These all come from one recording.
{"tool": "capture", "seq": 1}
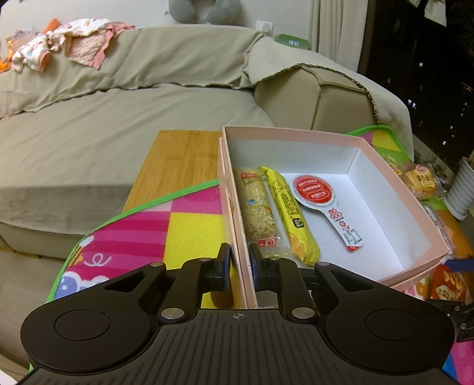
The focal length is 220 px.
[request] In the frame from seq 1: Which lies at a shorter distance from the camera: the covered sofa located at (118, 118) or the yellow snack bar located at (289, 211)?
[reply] The yellow snack bar.
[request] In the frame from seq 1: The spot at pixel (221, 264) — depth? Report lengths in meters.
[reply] Approximately 0.105 m.
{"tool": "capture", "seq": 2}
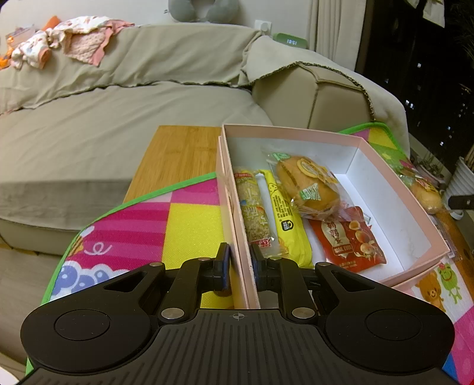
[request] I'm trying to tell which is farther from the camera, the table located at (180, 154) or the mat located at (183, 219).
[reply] The table.
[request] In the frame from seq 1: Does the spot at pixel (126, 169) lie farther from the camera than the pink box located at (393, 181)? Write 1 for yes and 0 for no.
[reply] 1
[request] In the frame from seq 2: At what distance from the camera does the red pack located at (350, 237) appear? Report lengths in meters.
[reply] Approximately 0.192 m.
